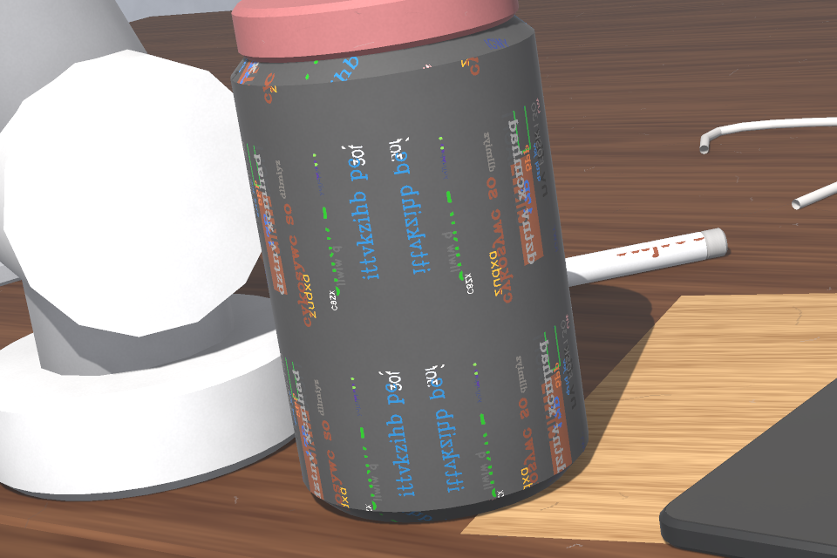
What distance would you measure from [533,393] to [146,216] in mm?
136

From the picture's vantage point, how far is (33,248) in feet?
1.756

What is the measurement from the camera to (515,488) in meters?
0.502

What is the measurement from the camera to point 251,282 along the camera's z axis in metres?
0.799

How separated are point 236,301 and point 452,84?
7.48 inches

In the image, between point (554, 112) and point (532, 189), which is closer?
point (532, 189)

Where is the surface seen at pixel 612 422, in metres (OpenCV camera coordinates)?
(0.061, 0.045, 0.560)

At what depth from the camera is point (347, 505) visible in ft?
1.672

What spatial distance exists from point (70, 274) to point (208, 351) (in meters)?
0.059

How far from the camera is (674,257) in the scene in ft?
2.345

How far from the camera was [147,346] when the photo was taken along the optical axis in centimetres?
57.1

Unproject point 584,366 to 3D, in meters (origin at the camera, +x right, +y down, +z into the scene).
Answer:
(0.058, 0.030, 0.617)

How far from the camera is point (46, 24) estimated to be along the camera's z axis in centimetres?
54.0

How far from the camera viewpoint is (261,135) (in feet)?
1.603

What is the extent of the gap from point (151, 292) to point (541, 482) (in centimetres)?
13.8

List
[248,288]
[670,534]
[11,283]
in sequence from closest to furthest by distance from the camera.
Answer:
1. [670,534]
2. [248,288]
3. [11,283]

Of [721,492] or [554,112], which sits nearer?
[721,492]
